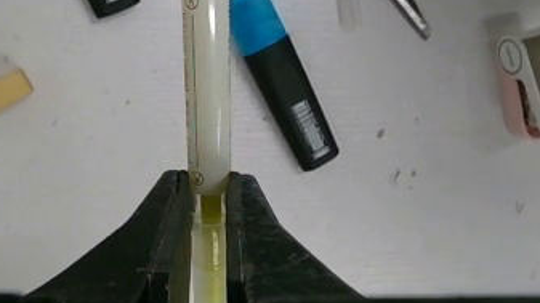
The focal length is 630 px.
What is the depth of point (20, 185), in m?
0.31
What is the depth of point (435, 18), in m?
0.37
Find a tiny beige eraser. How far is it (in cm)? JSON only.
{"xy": [7, 90], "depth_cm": 29.0}
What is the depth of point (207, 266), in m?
0.14
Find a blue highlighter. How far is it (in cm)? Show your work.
Pixel: (263, 42)
Edges: (259, 87), (301, 67)
Apparent size = √((301 − 259)² + (87 − 67)²) = 47 px
Physical size ≈ 2.5 cm
Distance = focal length × physical size / apparent size = 630 × 2.5 / 47 = 33.5 cm
